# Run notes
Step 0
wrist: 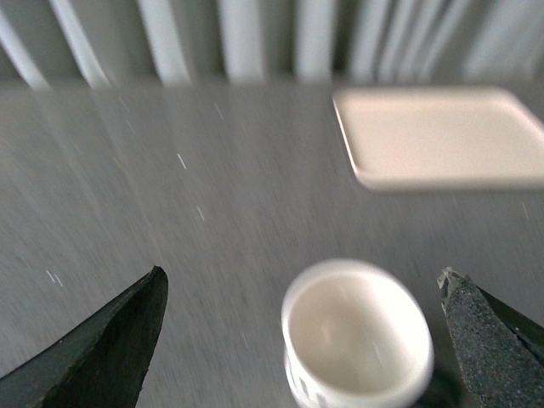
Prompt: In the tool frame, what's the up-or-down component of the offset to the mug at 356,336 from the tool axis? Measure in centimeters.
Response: down 17.3 cm

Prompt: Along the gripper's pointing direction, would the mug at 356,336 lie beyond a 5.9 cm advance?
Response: yes

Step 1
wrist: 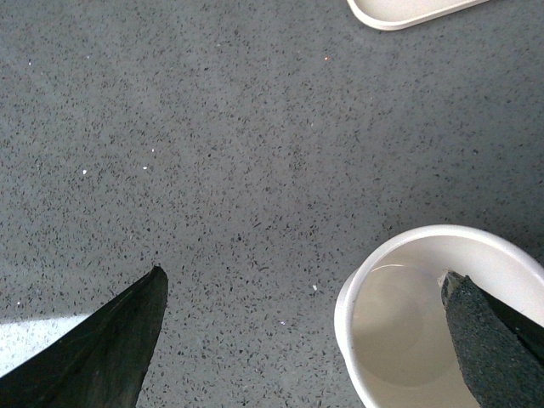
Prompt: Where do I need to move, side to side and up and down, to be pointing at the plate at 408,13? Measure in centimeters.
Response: right 10.8 cm; up 7.1 cm

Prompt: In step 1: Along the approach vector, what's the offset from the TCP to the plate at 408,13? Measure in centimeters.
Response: roughly 25.4 cm

